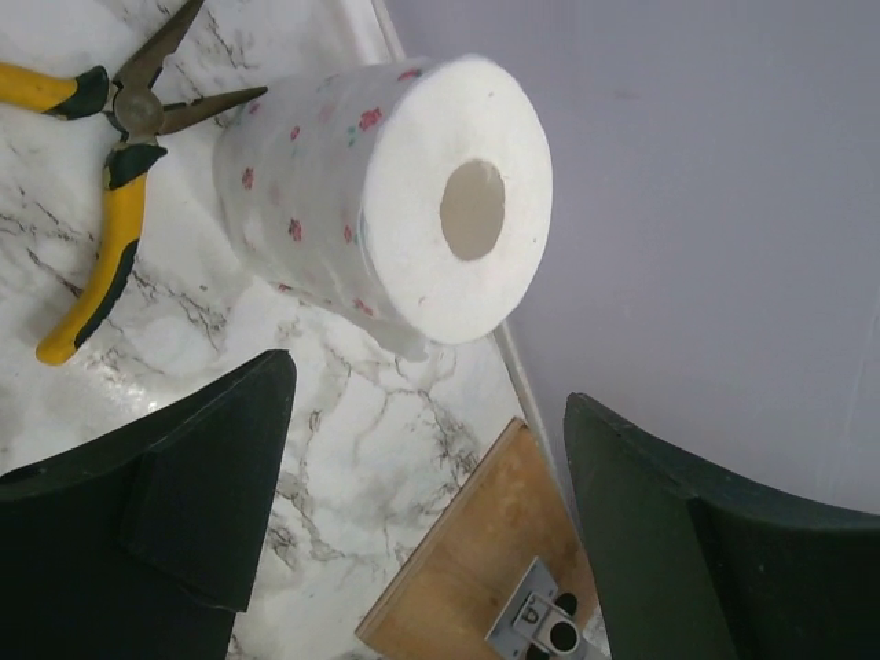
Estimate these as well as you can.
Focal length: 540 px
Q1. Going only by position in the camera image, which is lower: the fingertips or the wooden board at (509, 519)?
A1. In the camera image, the wooden board at (509, 519) appears lower than the fingertips.

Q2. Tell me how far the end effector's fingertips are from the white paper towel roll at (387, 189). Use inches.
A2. About 2.9 inches.

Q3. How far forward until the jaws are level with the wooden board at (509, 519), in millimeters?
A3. Still 113 millimeters.

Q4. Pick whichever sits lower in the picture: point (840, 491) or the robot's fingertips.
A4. In the picture, point (840, 491) appears lower than the robot's fingertips.

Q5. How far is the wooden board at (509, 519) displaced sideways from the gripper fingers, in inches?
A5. My estimate is 2.7 inches to the right.

